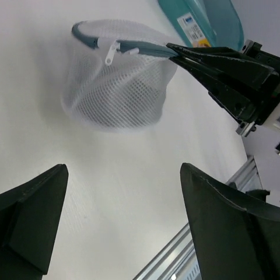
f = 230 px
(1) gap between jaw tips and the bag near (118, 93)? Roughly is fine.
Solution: 14 cm
